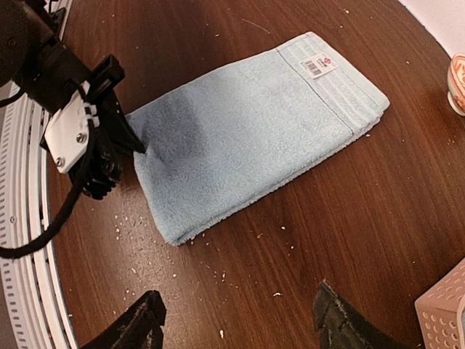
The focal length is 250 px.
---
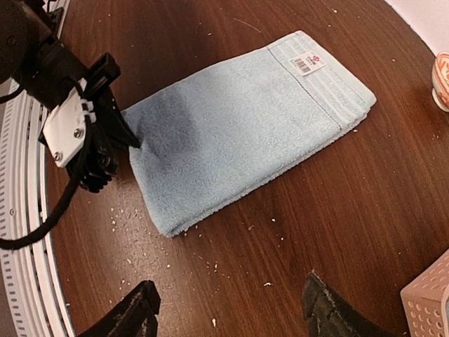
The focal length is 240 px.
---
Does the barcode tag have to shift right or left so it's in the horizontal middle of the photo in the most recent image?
Left.

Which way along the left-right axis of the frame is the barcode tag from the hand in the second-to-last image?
Right.

